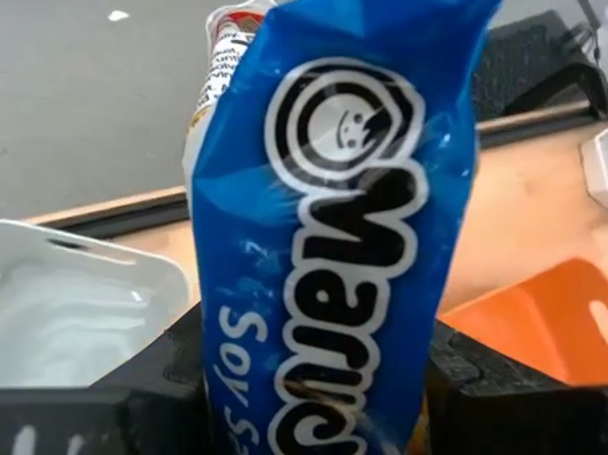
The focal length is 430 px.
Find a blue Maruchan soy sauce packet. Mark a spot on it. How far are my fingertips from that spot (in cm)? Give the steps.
Where the fingertips would meet: pixel (301, 295), depth ≈ 11.0 cm
Blue Maruchan soy sauce packet: pixel (335, 160), depth ≈ 5.4 cm
Forward = object depth - fingertip depth = 5.4 - 11.0 = -5.6 cm
Right of the fingertips ≈ -0.1 cm
Down from the fingertips ≈ -2.6 cm
Straight-line distance = sqrt(forward^2 + right^2 + down^2) = sqrt((-5.6)^2 + (-0.1)^2 + (-2.6)^2) = 6.2 cm
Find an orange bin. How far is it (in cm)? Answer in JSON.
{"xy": [552, 321], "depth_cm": 42.1}
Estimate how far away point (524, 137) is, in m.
0.490
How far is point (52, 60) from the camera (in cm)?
125.2
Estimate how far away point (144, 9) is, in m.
1.384
